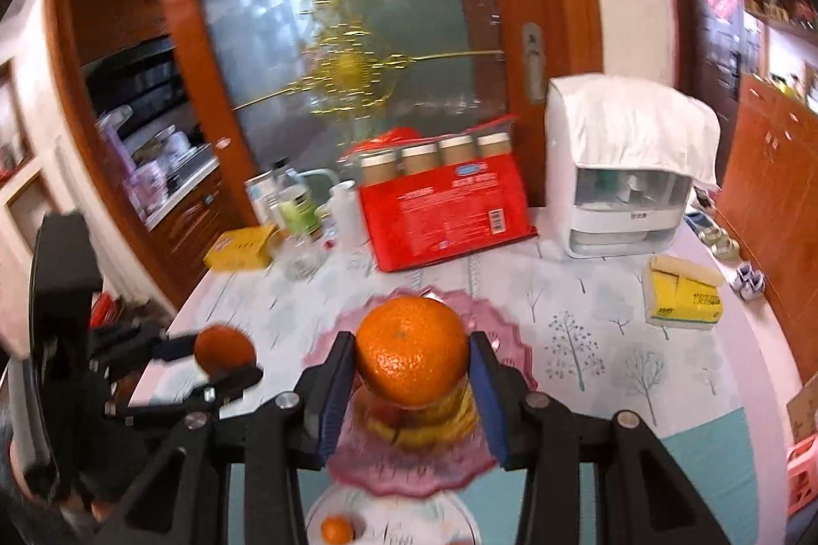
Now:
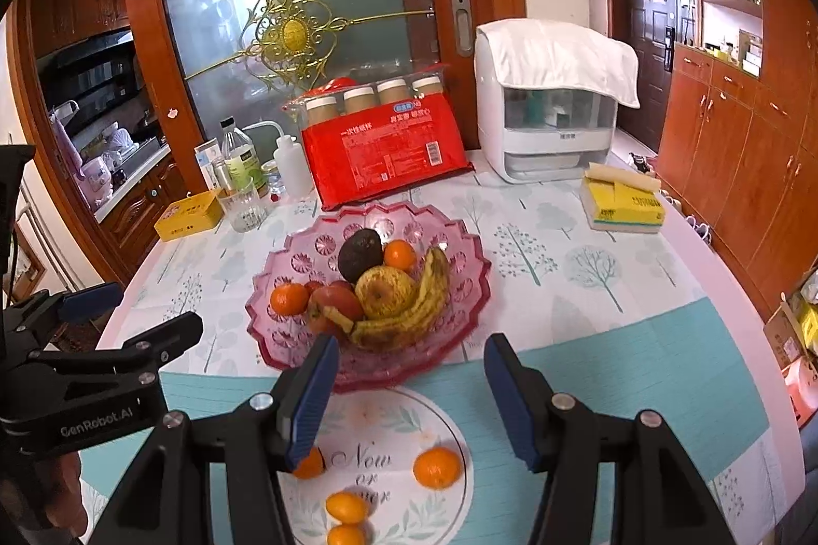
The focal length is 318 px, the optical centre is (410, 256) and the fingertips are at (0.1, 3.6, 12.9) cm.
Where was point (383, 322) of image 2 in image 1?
[424, 432]
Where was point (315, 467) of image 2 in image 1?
[345, 537]
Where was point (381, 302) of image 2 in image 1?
[424, 404]
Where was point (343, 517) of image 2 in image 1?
out of view
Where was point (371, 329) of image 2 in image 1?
[412, 438]
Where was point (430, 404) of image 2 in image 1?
[457, 501]
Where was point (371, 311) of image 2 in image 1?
[413, 412]
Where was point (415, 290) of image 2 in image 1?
[458, 400]
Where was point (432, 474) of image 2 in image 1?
out of view
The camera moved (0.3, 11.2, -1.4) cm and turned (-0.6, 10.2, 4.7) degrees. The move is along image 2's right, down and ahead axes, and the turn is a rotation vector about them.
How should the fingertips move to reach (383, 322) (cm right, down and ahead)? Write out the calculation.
In image 1: (424, 432)
Lens distortion: too large to triangulate
Depth by eye ≈ 31.0 cm
Right of the camera ≈ -2.7 cm
Down from the camera ≈ 6.6 cm
Offset = (right, down, depth) − fingertips = (-2.7, 6.6, 31.0) − (0.1, 3.6, 12.9) = (-2.8, 3.0, 18.1) cm
Would the fingertips close on that exact spot? no
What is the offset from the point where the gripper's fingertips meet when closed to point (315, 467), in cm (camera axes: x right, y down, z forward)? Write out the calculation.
In image 1: (345, 537)
Lens distortion: too large to triangulate
Depth by eye ≈ 23.0 cm
Right of the camera ≈ -8.6 cm
Down from the camera ≈ 19.0 cm
Offset = (right, down, depth) − fingertips = (-8.6, 19.0, 23.0) − (0.1, 3.6, 12.9) = (-8.7, 15.4, 10.1) cm
Would the fingertips close on that exact spot? no
